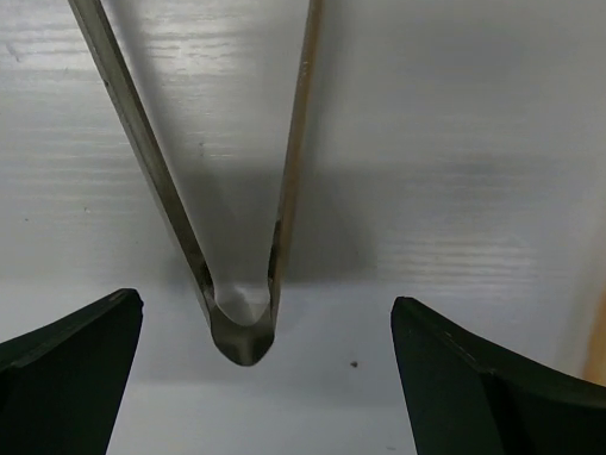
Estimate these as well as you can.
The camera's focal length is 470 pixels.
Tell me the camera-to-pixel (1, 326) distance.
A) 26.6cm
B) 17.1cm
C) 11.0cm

B) 17.1cm

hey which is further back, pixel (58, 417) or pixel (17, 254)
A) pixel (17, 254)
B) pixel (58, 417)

A) pixel (17, 254)

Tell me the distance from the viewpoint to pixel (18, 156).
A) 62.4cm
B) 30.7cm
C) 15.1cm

C) 15.1cm

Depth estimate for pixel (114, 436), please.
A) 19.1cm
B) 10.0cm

A) 19.1cm

